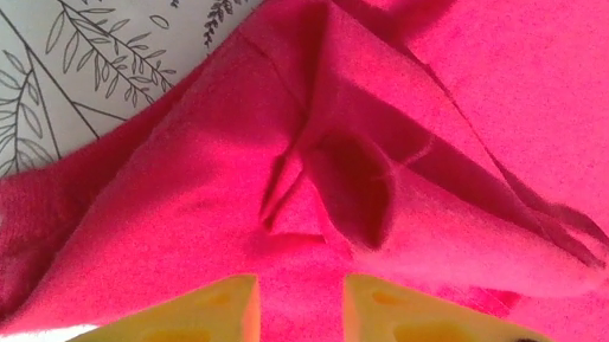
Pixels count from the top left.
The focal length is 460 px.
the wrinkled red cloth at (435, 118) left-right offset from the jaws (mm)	right by 45
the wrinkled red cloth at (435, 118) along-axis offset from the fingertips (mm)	70
